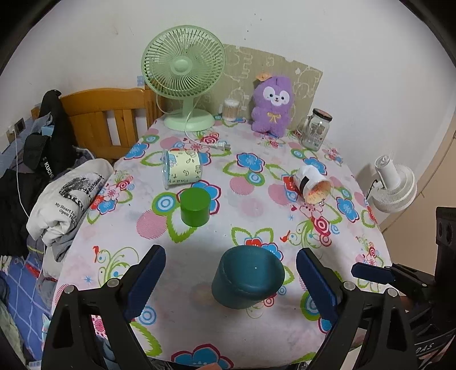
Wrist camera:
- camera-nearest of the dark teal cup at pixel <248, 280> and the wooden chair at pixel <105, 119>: dark teal cup
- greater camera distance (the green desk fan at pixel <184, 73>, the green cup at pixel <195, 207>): green desk fan
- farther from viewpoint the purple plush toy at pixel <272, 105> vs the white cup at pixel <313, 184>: purple plush toy
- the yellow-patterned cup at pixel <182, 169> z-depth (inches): 12
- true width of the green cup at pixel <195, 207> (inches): 2
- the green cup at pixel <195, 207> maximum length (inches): 3
